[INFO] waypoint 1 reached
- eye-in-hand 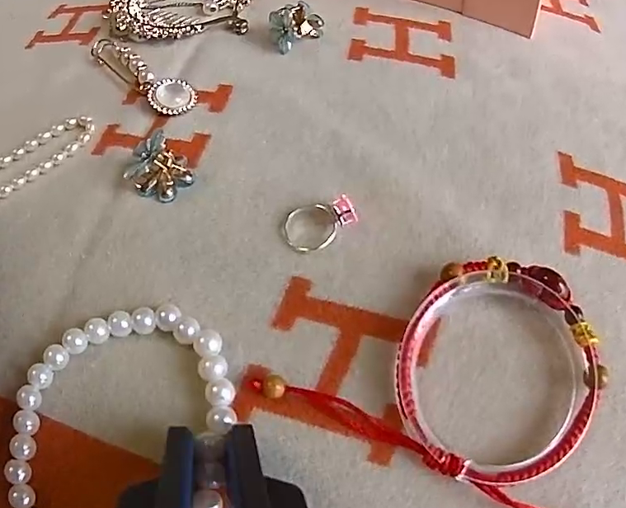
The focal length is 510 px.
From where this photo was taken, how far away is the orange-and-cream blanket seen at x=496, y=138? The camera is 17.6 cm from the orange-and-cream blanket seen at x=496, y=138.
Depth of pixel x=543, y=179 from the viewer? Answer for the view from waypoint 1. Looks like 16.6 cm.
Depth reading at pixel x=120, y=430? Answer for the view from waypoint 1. Maybe 12.4 cm.
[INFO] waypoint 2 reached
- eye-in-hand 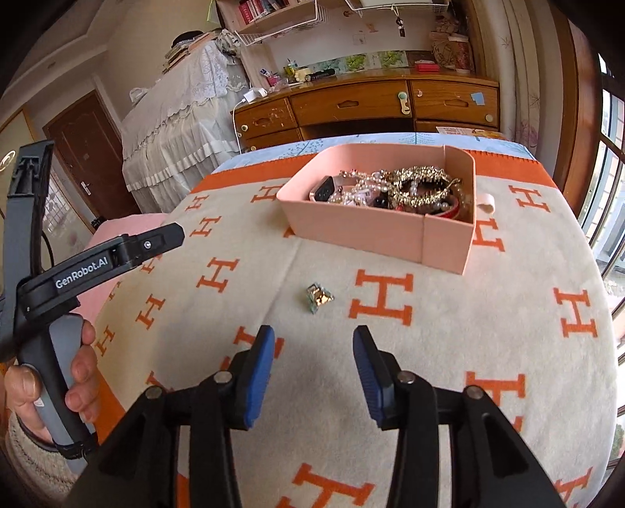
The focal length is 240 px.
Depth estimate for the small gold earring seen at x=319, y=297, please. The camera is 17.5 cm from the small gold earring seen at x=319, y=297.
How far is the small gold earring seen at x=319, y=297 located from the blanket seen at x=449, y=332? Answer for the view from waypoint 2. Roughly 9.6 cm in a straight line.
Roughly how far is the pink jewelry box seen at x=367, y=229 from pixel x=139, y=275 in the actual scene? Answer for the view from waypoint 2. roughly 34.7 cm
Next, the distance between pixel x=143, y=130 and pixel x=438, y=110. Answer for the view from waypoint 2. My estimate is 190.0 cm.
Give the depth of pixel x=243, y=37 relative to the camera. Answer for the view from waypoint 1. Somewhere near 21.2 cm.
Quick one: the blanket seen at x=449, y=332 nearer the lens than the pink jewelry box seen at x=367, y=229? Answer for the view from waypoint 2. yes
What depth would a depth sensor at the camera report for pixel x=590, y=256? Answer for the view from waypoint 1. 15.0 cm or so.
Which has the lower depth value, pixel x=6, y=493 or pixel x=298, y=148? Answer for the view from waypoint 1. Pixel x=6, y=493 is the nearer one.
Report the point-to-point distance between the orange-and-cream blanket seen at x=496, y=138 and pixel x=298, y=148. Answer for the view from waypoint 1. They're about 7.4 cm apart.
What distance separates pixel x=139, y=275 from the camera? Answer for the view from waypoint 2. About 30.8 cm.
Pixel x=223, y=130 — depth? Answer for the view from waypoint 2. I'd estimate 105.5 cm.
